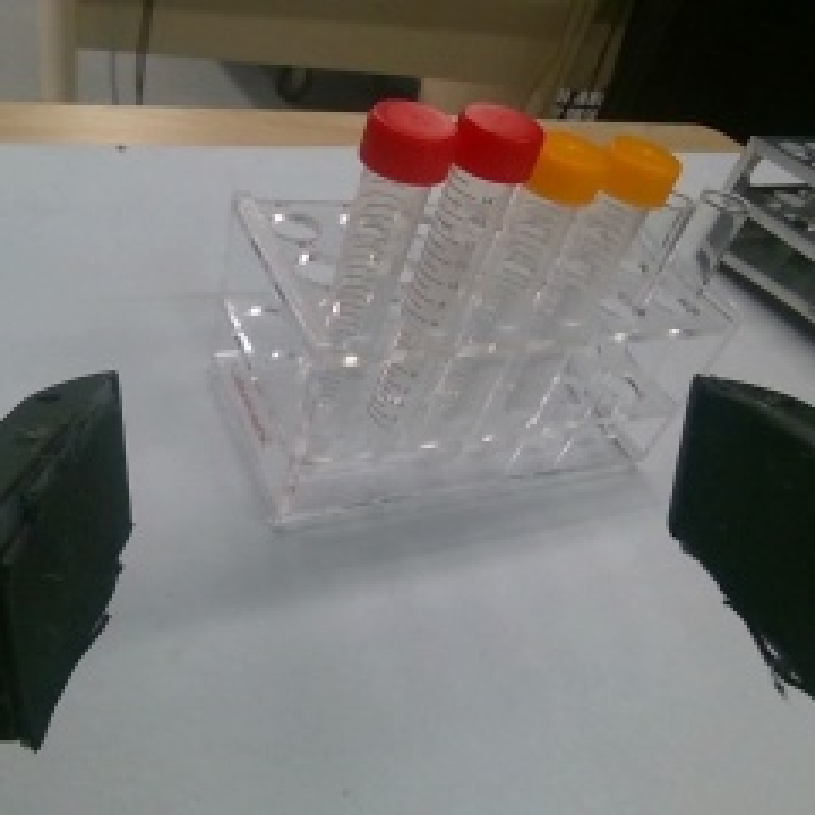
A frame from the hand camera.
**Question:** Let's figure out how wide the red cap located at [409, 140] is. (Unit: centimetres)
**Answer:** To grasp the red cap located at [409, 140], the gripper must open about 2.0 centimetres.

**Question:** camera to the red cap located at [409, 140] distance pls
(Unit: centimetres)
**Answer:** The camera sees the red cap located at [409, 140] at a depth of 15.7 centimetres.

